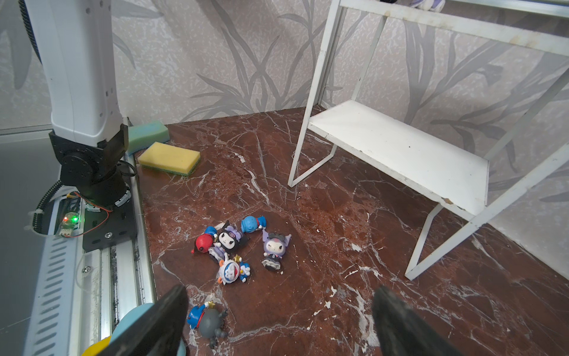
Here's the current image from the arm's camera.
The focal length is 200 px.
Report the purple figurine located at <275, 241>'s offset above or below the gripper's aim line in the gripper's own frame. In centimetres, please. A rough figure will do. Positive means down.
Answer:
15
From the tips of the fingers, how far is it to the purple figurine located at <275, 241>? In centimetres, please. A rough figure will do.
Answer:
25
